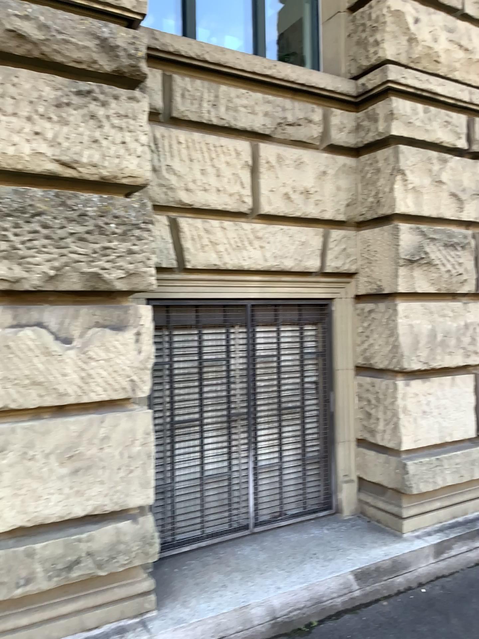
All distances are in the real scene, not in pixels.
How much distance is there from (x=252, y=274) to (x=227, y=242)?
266 millimetres

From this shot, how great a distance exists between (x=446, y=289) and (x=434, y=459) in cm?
114

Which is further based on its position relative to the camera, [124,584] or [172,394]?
[172,394]

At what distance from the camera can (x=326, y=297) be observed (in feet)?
12.2

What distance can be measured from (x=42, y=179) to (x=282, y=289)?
1651 millimetres

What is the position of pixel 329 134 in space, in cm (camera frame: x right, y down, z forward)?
(62, -121, 362)

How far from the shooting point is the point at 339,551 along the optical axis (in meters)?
3.20

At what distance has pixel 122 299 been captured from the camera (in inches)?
99.1

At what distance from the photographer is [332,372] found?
12.5ft

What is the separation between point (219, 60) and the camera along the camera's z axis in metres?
3.17

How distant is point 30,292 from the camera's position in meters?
2.30

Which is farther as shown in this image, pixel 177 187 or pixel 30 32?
pixel 177 187

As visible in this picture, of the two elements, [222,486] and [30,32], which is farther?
[222,486]

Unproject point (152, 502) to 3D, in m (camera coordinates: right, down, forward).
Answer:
(-0.52, 1.15, 3.22)

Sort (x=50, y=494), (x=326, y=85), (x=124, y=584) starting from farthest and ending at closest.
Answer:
(x=326, y=85), (x=124, y=584), (x=50, y=494)

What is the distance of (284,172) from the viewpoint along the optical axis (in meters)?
3.47

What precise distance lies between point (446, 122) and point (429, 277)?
116 centimetres

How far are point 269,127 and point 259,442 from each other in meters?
2.10

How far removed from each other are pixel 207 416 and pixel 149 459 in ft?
3.09

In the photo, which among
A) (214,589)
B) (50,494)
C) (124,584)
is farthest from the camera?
(214,589)

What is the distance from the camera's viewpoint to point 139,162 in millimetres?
2531

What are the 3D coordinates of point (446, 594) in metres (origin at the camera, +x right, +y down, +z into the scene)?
(1.24, 1.67, 3.15)

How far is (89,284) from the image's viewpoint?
238 cm
